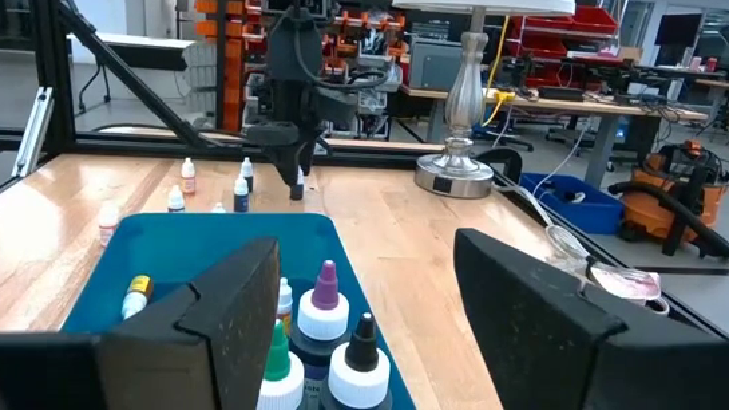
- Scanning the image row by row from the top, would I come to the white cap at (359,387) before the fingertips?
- No.
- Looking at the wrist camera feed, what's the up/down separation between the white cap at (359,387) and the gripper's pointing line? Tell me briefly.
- Just 10.0 cm down.
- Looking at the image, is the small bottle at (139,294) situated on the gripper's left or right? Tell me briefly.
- My answer: left.
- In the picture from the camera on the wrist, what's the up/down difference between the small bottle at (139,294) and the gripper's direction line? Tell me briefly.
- Approximately 16.5 cm down.
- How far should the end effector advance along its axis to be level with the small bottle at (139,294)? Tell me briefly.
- Approx. 20.1 cm.
